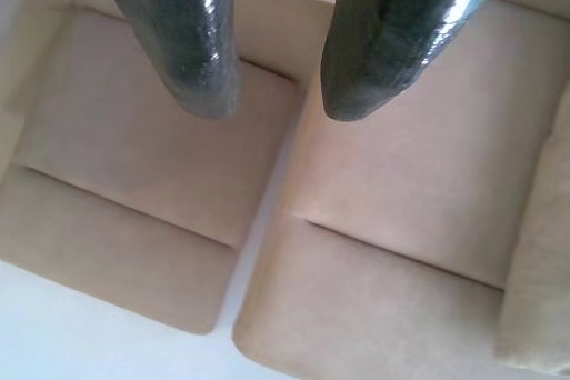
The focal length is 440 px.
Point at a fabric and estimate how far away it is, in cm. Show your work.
Location: (108, 250)
Opposite edges: (89, 293), (122, 207)
Size in the image = √((122 − 89)² + (293 − 207)²) = 92 px
Real size ≈ 19.6 cm
Depth = focal length × real size / size in the image = 440 × 19.6 / 92 = 93.7 cm
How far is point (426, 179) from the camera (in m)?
0.648
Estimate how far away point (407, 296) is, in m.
0.640
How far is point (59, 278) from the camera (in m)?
0.948
